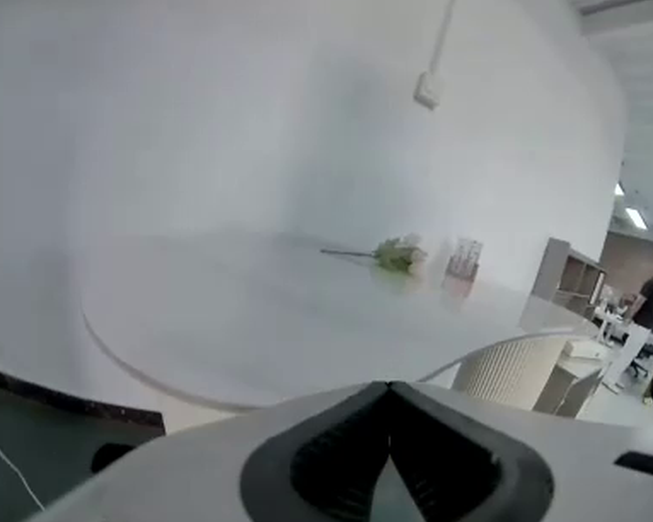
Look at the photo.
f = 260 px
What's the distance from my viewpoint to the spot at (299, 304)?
Around 32.9 cm.
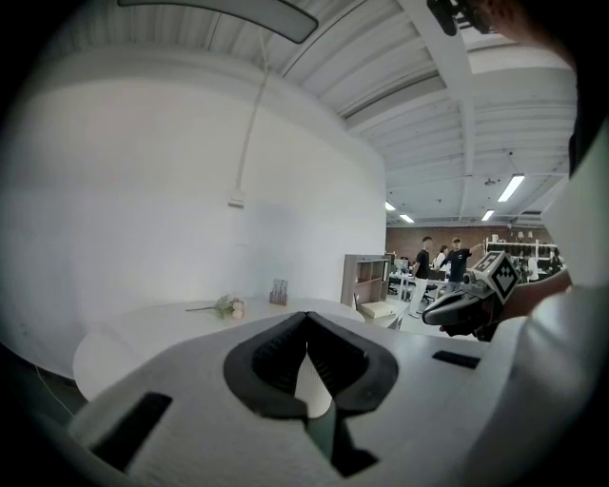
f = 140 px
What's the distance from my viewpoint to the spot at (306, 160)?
Around 105.8 cm.
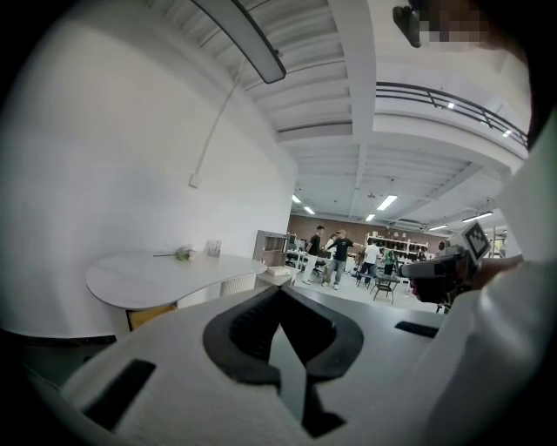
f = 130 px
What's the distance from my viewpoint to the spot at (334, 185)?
Around 353.7 cm.
